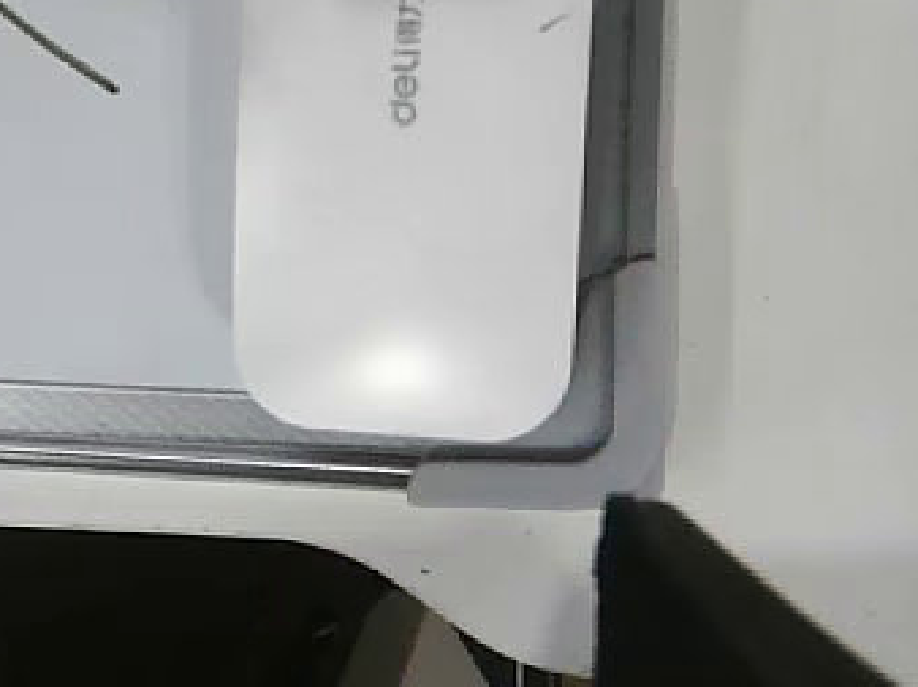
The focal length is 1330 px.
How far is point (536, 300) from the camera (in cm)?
23.1
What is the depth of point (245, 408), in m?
0.27
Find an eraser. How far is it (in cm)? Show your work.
Location: (425, 63)
Edge pixels: (244, 61), (588, 80)
Span in pixels = √((588 − 244)² + (80 − 61)²) = 345 px
Physical span ≈ 5.9 cm
Depth = focal length × physical span / span in pixels = 1330 × 5.9 / 345 = 22.7 cm
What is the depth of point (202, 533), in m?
0.28
